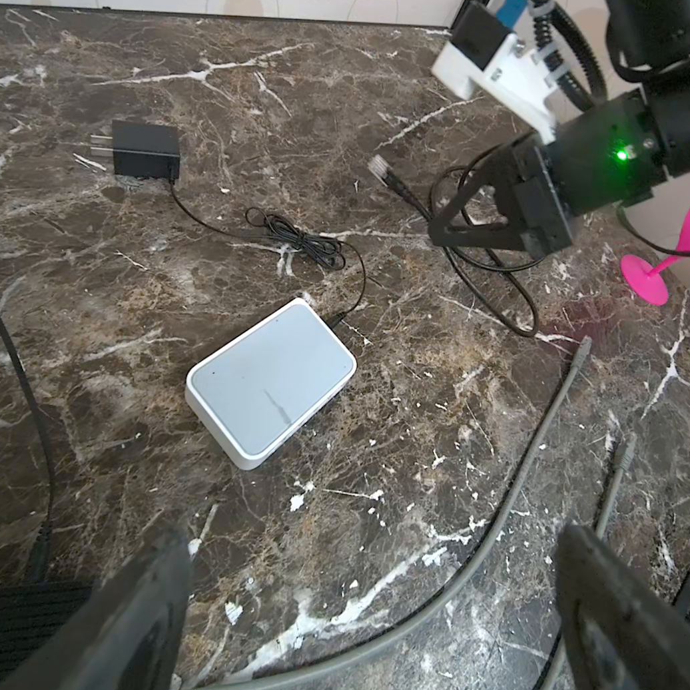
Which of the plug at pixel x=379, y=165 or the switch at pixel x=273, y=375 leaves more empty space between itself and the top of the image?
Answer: The switch.
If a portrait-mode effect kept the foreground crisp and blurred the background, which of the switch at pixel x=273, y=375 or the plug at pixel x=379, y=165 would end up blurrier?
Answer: The plug.
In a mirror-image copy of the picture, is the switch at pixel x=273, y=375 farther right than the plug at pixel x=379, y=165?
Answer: Yes.
